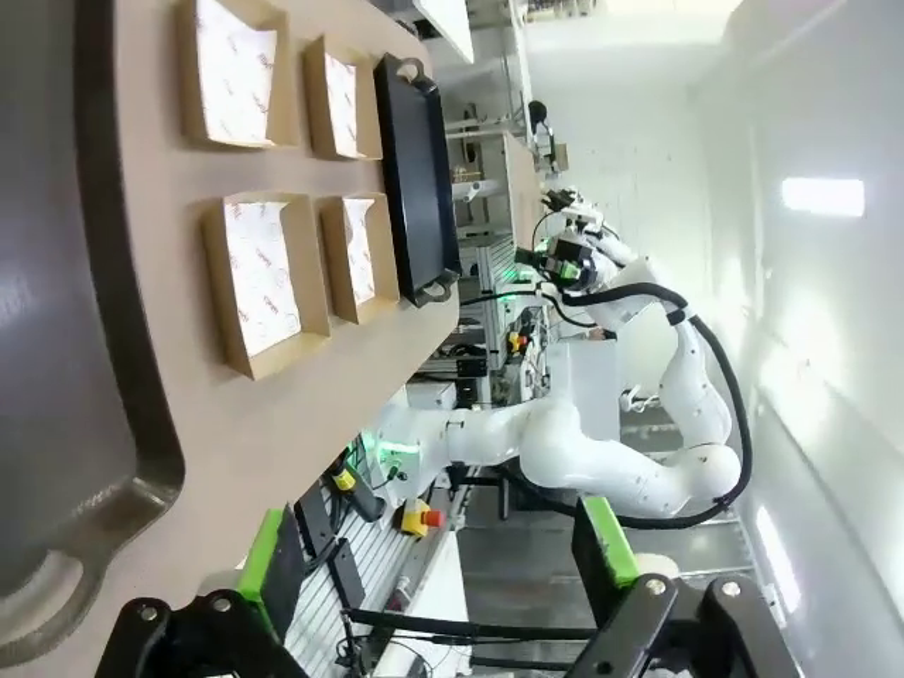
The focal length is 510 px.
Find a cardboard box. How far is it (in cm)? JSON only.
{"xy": [336, 233], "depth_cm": 53.3}
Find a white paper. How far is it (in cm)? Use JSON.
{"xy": [256, 240], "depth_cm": 42.3}
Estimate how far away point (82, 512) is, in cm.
23.6
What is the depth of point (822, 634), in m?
2.188
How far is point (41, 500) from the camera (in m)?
0.207
